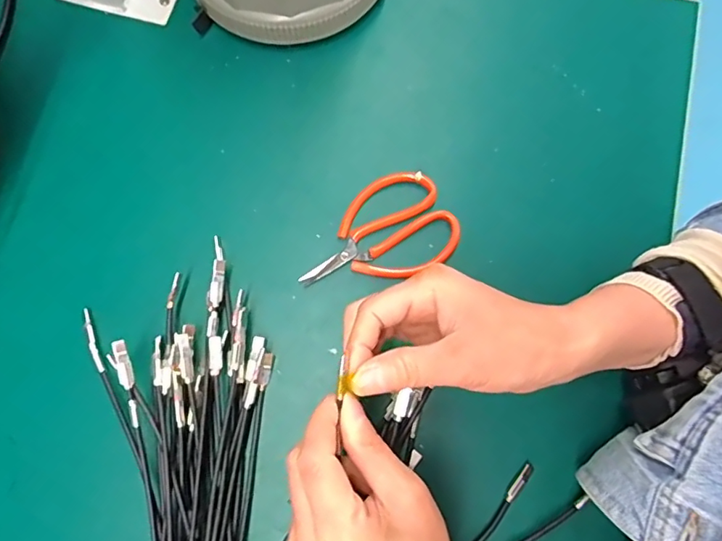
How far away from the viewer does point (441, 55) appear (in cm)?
41.3

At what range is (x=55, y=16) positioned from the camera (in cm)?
41.9

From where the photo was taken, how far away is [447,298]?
26.4 cm

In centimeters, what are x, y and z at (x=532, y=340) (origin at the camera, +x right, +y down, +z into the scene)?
(8.4, 3.4, 25.7)

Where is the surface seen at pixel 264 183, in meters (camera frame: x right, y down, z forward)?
(-0.071, -0.064, 0.389)

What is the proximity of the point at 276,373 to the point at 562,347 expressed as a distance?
7.45 inches

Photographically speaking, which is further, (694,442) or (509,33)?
(509,33)

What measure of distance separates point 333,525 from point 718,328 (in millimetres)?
233

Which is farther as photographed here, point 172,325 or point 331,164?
point 331,164

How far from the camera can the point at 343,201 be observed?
1.283ft

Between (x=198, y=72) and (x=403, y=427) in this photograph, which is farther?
(x=198, y=72)

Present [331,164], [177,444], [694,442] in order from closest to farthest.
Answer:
[694,442], [177,444], [331,164]

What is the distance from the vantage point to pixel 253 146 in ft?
1.30

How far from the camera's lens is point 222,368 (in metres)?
0.35

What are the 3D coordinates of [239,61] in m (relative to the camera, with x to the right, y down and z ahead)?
(-0.095, -0.164, 0.412)

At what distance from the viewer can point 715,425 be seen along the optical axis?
0.25m

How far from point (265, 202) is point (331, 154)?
62mm

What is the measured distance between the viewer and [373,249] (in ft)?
1.22

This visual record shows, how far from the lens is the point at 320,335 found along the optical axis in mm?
369

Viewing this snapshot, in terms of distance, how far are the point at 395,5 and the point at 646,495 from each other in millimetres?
374

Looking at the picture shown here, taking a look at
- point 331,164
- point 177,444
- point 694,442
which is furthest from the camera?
point 331,164

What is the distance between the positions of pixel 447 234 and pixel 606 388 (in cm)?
15.0

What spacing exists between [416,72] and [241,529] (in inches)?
13.75
